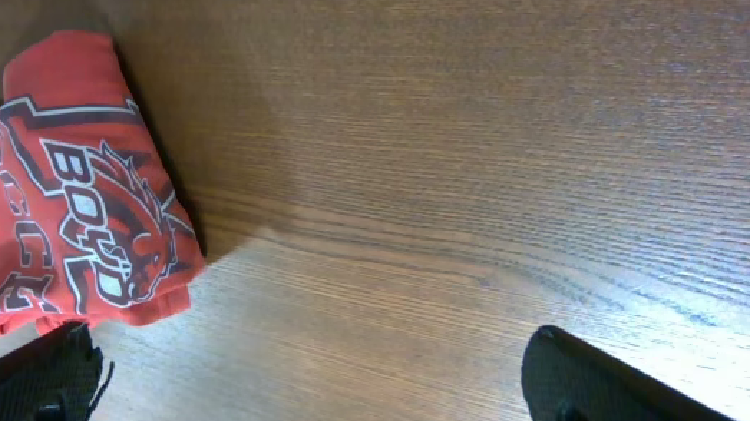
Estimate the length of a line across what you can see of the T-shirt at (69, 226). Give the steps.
Real size ≈ 16.6 cm
Endpoints: (23, 52), (95, 324)
Apparent size = sqrt((95 - 23)^2 + (324 - 52)^2) = 281 px
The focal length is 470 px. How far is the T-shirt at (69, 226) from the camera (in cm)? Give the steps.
Depth = focal length * real size / apparent size = 470 * 16.6 / 281 = 27.8 cm
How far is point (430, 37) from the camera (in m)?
0.224
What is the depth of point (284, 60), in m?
0.259
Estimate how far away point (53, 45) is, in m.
0.271
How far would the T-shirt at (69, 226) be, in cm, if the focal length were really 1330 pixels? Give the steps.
Depth = focal length * real size / apparent size = 1330 * 16.6 / 281 = 78.6 cm
